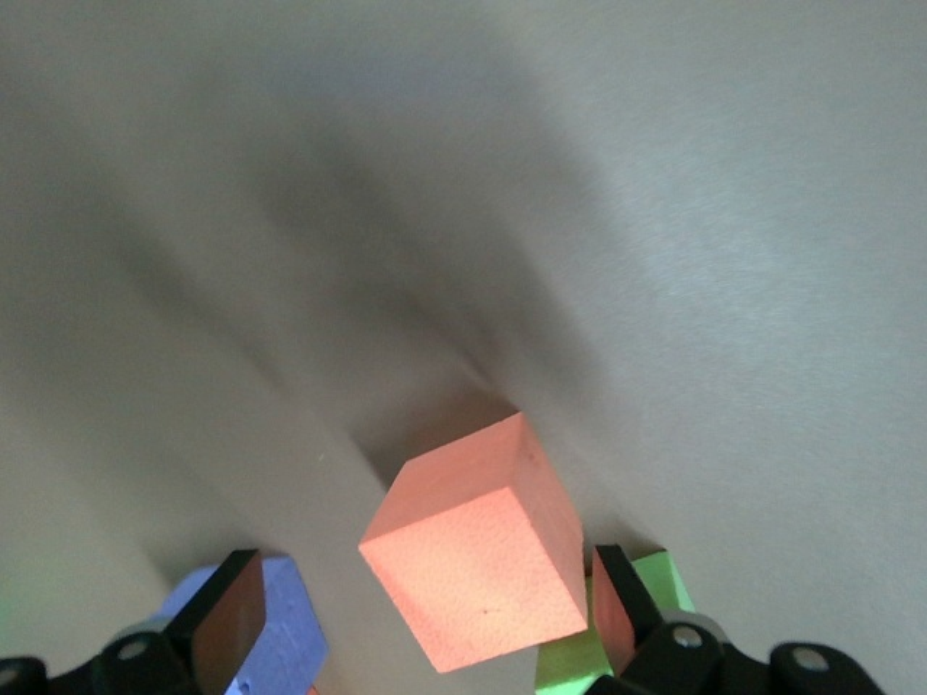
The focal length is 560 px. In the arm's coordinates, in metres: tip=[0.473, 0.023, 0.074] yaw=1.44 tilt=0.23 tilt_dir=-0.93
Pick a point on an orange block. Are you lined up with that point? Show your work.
Orange block: pixel (477, 558)
Spot straight below the gripper: (449, 497)
Gap right in the image ~ 0.011 m
Gap up in the image ~ -0.020 m
Image right, in the arm's axes = (cos(yaw), sin(yaw)) = (cos(1.44), sin(1.44)) = (0.130, 0.991)
Image up, in the arm's axes = (-sin(yaw), cos(yaw)) = (-0.991, 0.130)
Move = gap right * image right + gap up * image up = 0.011 * (0.130, 0.991) + (-0.020) * (-0.991, 0.130) = (0.021, 0.008) m
Target = tip + move = (0.473, 0.023) + (0.021, 0.008) = (0.494, 0.031) m
Distance to move = sqrt(0.021**2 + 0.008**2) = 0.022 m
Lined up (within 0.02 m)? 0.022 >= 0.02, so no
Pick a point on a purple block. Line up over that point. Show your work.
Purple block: pixel (284, 636)
Spot straight below the gripper: (449, 497)
Gap right in the image ~ -0.085 m
Gap up in the image ~ -0.097 m
Image right, in the arm's axes = (cos(yaw), sin(yaw)) = (cos(1.44), sin(1.44)) = (0.130, 0.991)
Image up, in the arm's axes = (-sin(yaw), cos(yaw)) = (-0.991, 0.130)
Move = gap right * image right + gap up * image up = -0.085 * (0.130, 0.991) + (-0.097) * (-0.991, 0.130) = (0.085, -0.097) m
Target = tip + move = (0.473, 0.023) + (0.085, -0.097) = (0.558, -0.074) m
Distance to move = sqrt(0.085**2 + (-0.097)**2) = 0.129 m
Already lined up (within 0.02 m)? 0.129 >= 0.02, so no
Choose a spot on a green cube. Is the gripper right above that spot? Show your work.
Green cube: pixel (569, 662)
Spot straight below the gripper: (449, 497)
Gap right in the image ~ 0.043 m
Gap up in the image ~ -0.070 m
Image right, in the arm's axes = (cos(yaw), sin(yaw)) = (cos(1.44), sin(1.44)) = (0.130, 0.991)
Image up, in the arm's axes = (-sin(yaw), cos(yaw)) = (-0.991, 0.130)
Move = gap right * image right + gap up * image up = 0.043 * (0.130, 0.991) + (-0.070) * (-0.991, 0.130) = (0.075, 0.034) m
Target = tip + move = (0.473, 0.023) + (0.075, 0.034) = (0.548, 0.057) m
Distance to move = sqrt(0.075**2 + 0.034**2) = 0.082 m
Lined up (within 0.02 m)? 0.082 >= 0.02, so no
